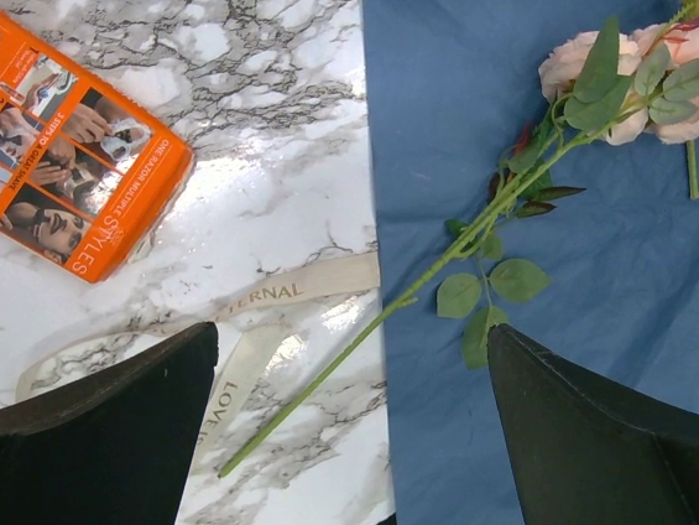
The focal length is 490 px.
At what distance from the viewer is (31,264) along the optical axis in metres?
0.30

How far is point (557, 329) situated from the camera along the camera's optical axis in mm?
375

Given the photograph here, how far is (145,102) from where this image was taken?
0.988 ft

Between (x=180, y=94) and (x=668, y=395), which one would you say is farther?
(x=668, y=395)

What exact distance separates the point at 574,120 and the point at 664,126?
7.5 centimetres

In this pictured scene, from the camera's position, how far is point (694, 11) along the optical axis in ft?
1.01

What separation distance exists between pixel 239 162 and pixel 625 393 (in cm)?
27.4

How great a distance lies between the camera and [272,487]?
1.163 ft

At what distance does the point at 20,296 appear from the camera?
30.5 cm

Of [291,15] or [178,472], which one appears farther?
[291,15]

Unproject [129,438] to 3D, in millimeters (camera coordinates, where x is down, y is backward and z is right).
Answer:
(35, -98, -44)

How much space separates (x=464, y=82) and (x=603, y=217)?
15.1cm

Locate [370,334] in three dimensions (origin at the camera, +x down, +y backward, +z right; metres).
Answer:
(0.052, -0.349, 0.015)

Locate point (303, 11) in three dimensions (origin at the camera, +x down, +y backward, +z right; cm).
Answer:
(-15.8, -30.9, -2.9)

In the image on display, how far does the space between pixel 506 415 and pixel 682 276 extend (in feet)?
1.15

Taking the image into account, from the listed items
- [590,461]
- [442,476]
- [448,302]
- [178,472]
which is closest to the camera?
[590,461]

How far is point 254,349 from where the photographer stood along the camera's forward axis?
0.34 meters

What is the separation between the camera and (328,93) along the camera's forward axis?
31.9cm

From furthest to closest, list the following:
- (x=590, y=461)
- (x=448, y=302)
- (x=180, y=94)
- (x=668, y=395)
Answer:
(x=668, y=395) > (x=448, y=302) > (x=180, y=94) > (x=590, y=461)

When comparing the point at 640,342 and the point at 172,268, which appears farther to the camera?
the point at 640,342

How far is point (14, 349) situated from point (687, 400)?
52.3 centimetres

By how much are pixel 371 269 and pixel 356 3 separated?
0.571 ft

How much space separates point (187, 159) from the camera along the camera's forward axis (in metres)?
0.29
